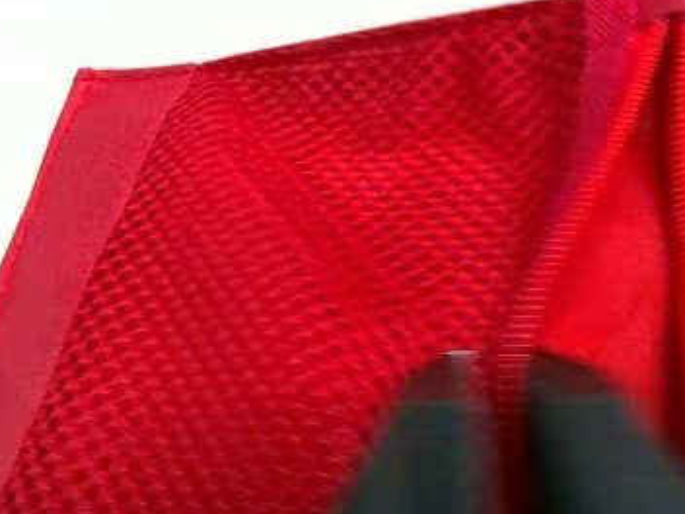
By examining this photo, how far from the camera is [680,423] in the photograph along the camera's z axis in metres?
0.096

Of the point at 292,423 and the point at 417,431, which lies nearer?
the point at 417,431

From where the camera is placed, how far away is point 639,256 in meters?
0.110

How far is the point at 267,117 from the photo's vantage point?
0.161 meters

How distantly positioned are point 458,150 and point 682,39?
0.043 meters

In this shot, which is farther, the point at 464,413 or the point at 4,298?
the point at 4,298

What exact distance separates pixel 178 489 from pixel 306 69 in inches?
3.58

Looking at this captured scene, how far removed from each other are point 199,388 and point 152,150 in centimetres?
6.8

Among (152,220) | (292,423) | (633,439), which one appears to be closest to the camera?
(633,439)

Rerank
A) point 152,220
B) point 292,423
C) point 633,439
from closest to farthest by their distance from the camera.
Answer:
1. point 633,439
2. point 292,423
3. point 152,220

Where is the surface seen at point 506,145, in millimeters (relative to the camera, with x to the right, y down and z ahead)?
(28, -19, 130)

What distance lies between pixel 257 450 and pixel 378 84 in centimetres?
7.7

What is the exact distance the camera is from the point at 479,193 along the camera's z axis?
125 millimetres

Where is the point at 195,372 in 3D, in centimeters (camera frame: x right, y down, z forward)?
(-2.3, 1.9, 12.4)

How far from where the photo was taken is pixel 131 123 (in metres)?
0.183

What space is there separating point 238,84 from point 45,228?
5.2 centimetres

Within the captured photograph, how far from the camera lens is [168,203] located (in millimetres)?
154

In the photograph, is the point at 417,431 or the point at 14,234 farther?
the point at 14,234

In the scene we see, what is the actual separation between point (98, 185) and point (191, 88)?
3.0 centimetres

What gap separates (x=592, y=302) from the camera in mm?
107

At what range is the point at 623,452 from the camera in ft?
0.216

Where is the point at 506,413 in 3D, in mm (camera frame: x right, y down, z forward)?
(20, 19, 92)

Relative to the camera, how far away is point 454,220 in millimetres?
123
